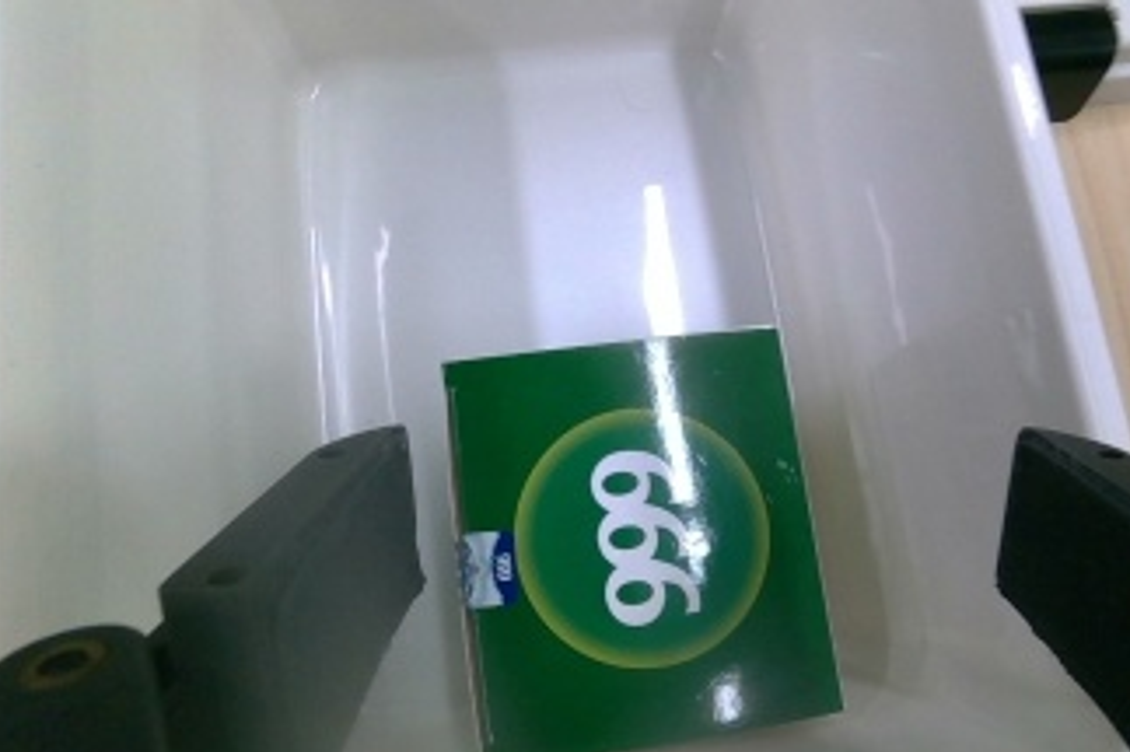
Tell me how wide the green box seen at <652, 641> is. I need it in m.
0.07m
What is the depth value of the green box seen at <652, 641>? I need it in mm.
159mm
